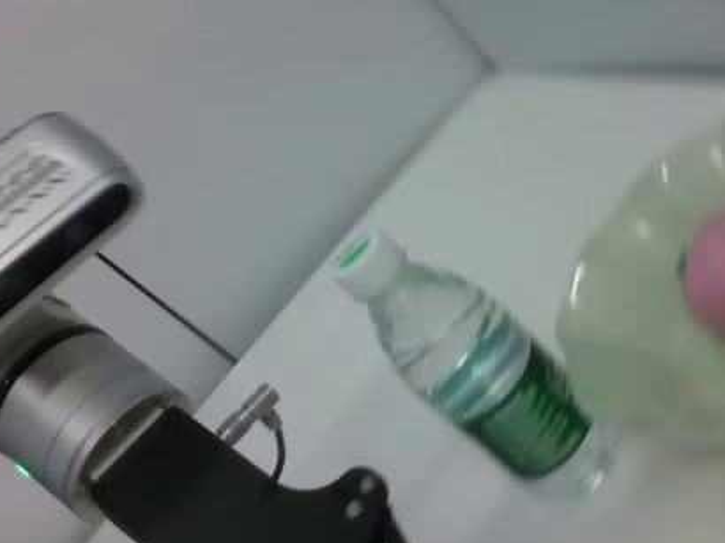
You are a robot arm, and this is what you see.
Tell me the width of the bottle seen at (469, 381) in the real world.
Answer:
The bottle seen at (469, 381): about 0.058 m.
